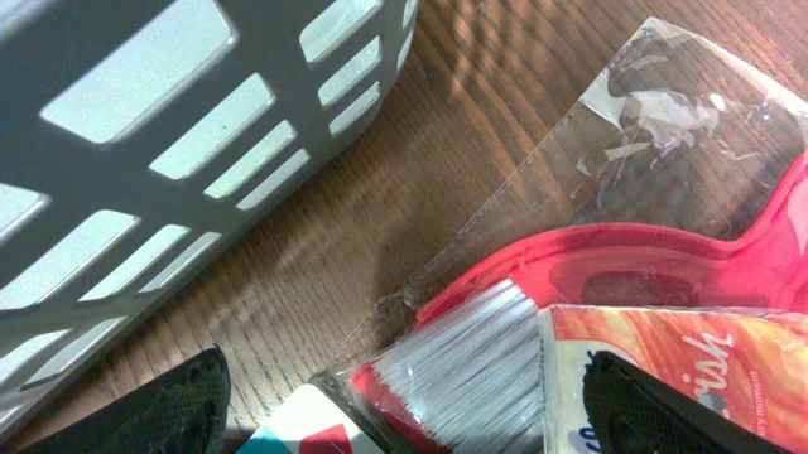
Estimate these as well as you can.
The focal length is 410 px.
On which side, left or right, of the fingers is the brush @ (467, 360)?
right
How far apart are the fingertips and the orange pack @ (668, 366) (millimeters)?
about 82 millimeters
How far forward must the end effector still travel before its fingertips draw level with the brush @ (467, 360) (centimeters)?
about 4.9 centimeters
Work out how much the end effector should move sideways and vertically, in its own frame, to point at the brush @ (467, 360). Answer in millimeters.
24 millimeters to the right / 43 millimeters down
